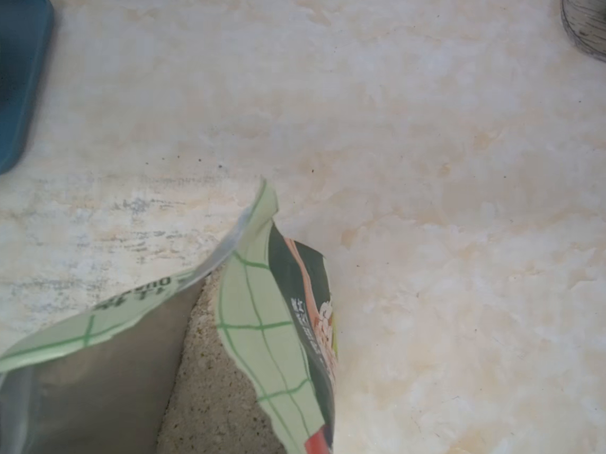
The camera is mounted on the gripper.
Let me know whether pixel (98,10) is farther from the camera than 0.2 metres.
Answer:
yes
Straight-line distance, pixel (19,194) to pixel (116,251) in m?
Answer:
about 0.123 metres
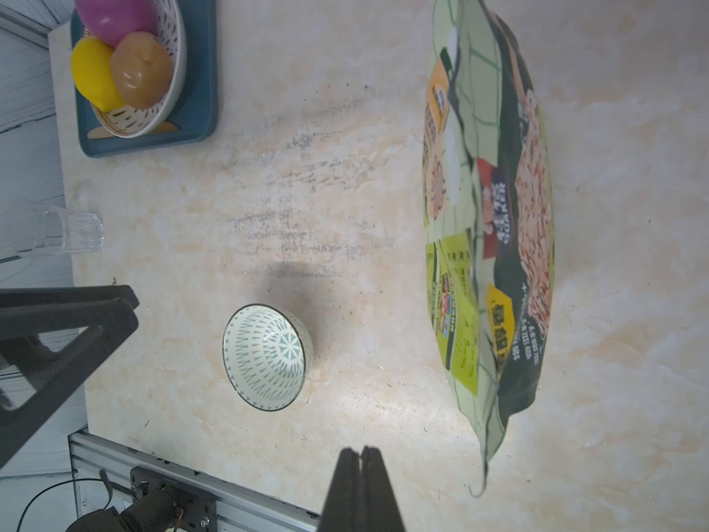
Let me know whether pixel (411,107) is farther from the camera than 0.14 metres.
Answer:
yes
Straight-line distance, pixel (100,110) to pixel (352,77) in m?
Answer:
about 0.385 metres
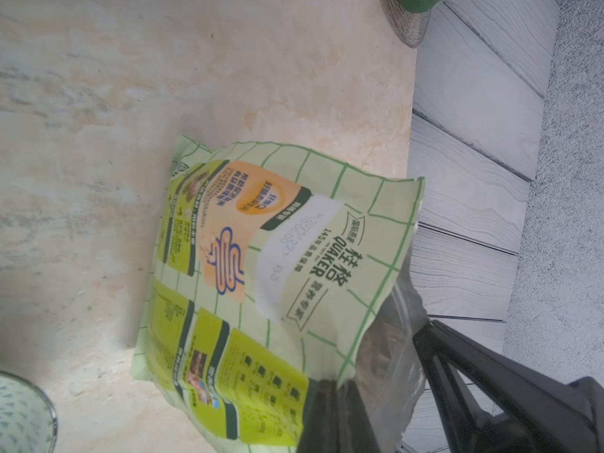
Let me know whether pixel (342,256) is farther from the camera than 0.16 metres.
Answer:
no
Straight-line distance, pixel (147,80) to pixel (558,44) in m?
Answer:
about 0.596 metres
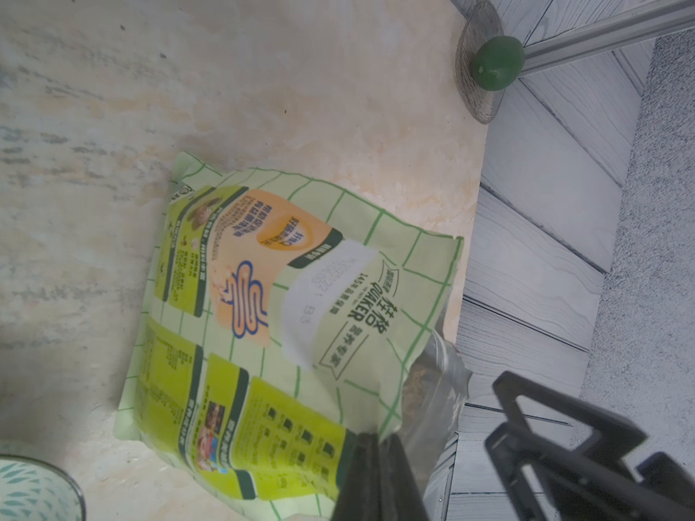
Let me know whether pixel (276,493) is farther from the camera than 0.08 metres.
Answer:
yes
Straight-line distance, pixel (319,59) to pixel (276,493) in m?
Answer:
about 0.334 metres
